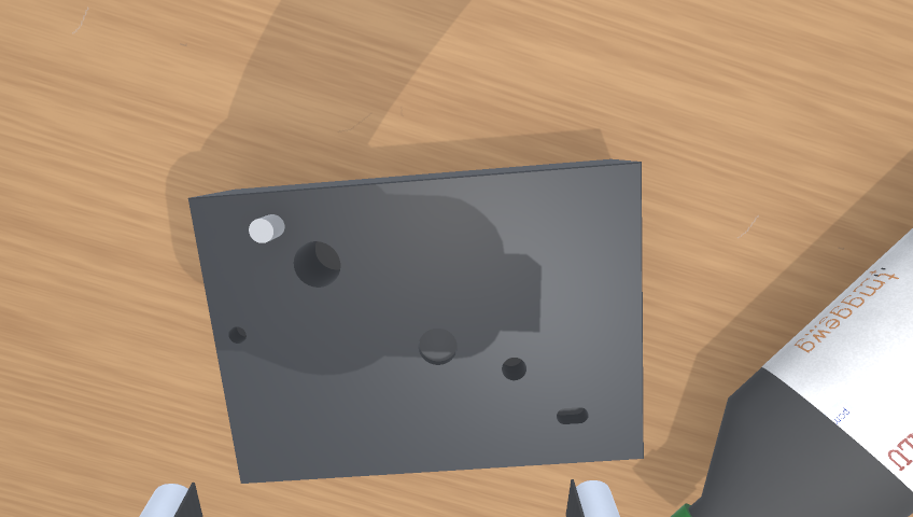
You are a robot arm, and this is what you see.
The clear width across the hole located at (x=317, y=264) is 1.7 cm.
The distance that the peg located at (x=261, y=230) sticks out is 1.1 cm.
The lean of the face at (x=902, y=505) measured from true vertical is 74 deg.
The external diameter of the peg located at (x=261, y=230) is 0.9 cm.
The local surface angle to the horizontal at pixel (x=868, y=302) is 86 deg.
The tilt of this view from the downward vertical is 12 deg.
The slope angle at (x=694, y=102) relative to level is 0 deg.
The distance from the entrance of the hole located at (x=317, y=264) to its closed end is 2.9 cm.
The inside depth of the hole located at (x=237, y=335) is 0.8 cm.
